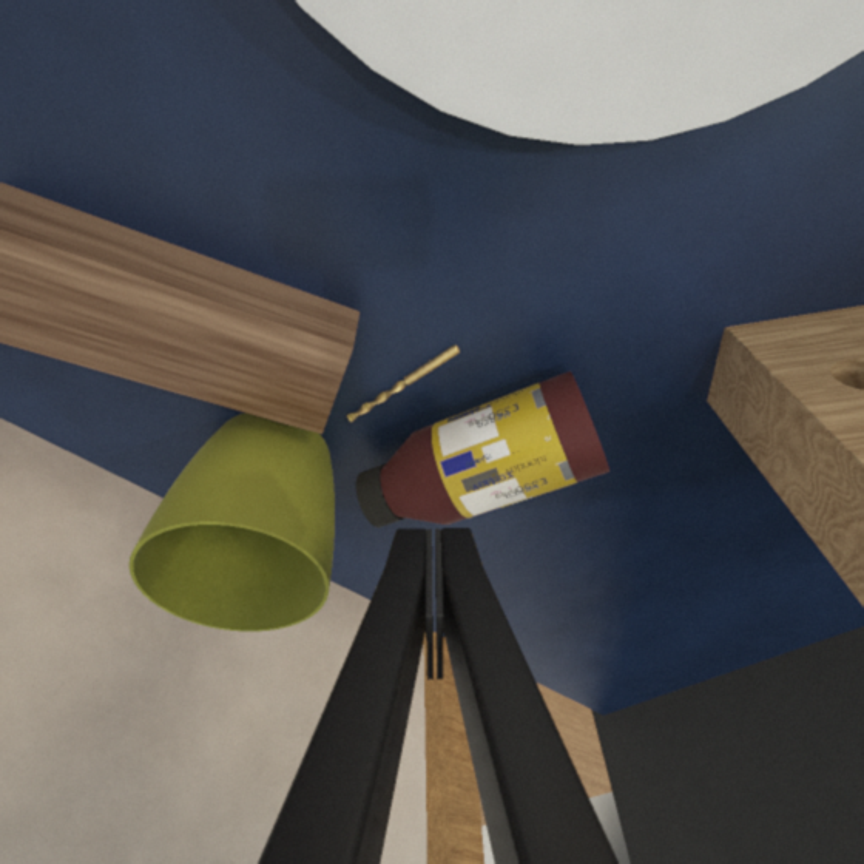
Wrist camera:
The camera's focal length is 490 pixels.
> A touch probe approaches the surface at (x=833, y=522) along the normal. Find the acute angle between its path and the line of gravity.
90 degrees
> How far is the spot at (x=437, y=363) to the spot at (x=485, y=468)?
53 millimeters
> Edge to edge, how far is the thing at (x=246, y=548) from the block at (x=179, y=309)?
14 millimeters
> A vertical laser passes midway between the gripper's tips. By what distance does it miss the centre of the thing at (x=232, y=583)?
106 millimeters
